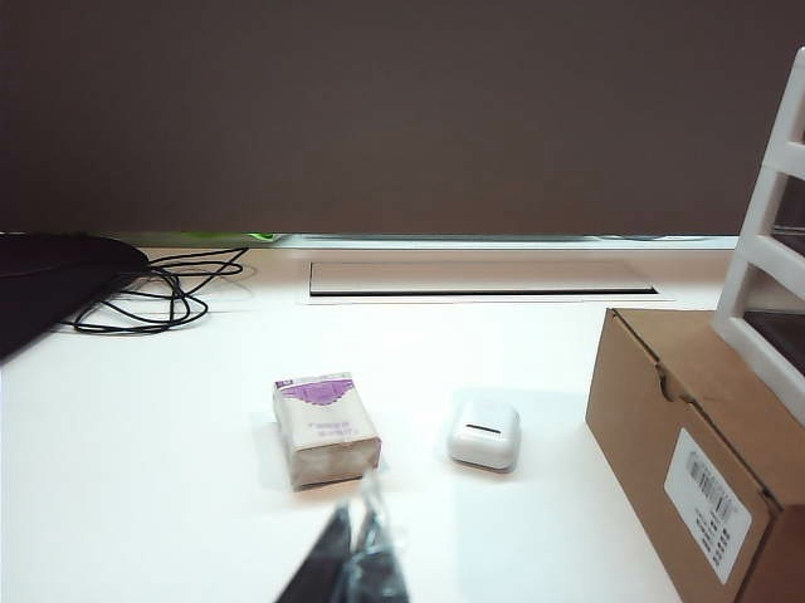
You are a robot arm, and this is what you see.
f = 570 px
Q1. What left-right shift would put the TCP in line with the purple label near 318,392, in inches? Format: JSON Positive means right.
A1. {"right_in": -2.1}

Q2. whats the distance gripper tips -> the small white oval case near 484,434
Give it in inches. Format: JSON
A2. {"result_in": 10.3}

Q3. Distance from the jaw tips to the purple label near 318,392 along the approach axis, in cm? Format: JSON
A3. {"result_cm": 22.9}

